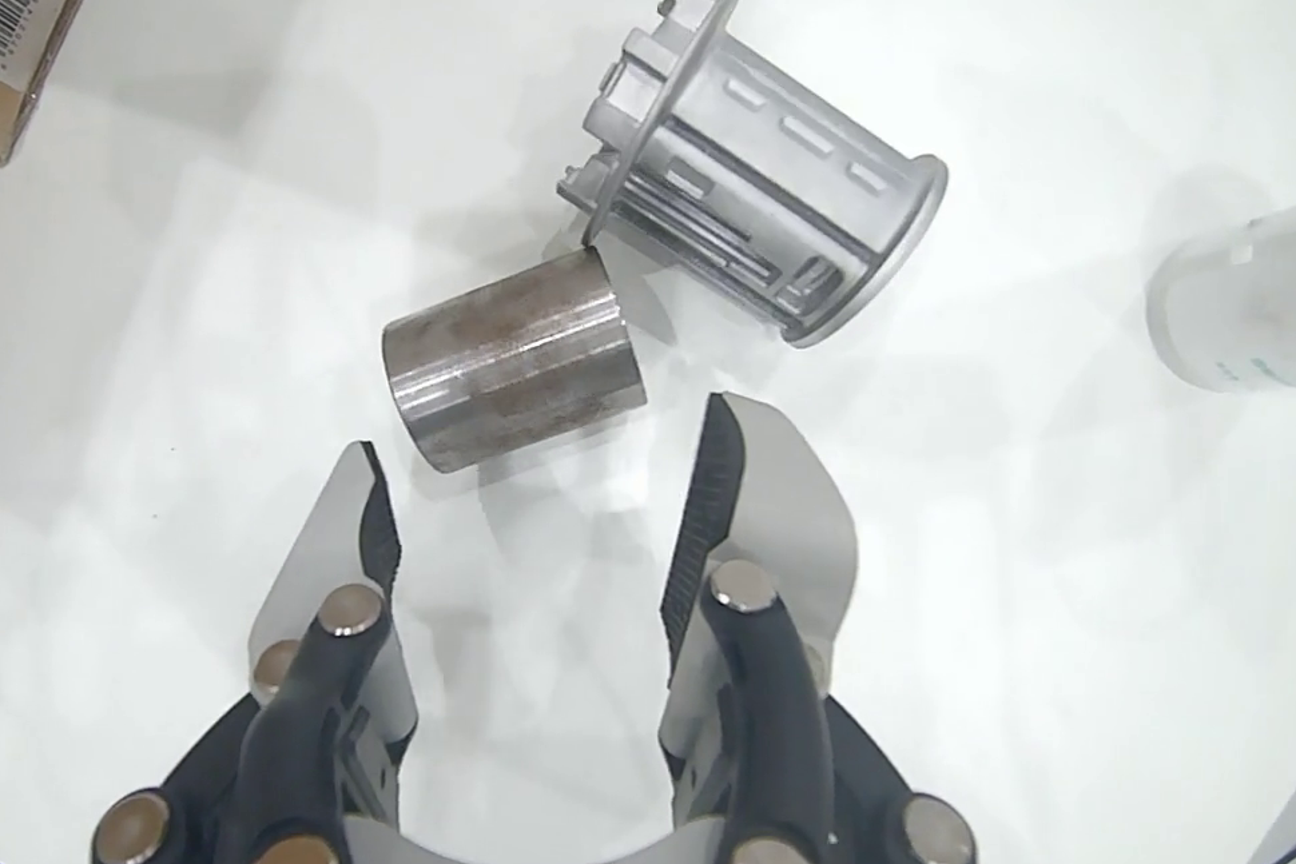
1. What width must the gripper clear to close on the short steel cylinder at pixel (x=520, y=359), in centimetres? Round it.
4
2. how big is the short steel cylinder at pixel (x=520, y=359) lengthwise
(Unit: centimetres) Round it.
5
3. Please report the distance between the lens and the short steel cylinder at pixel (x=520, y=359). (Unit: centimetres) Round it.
14
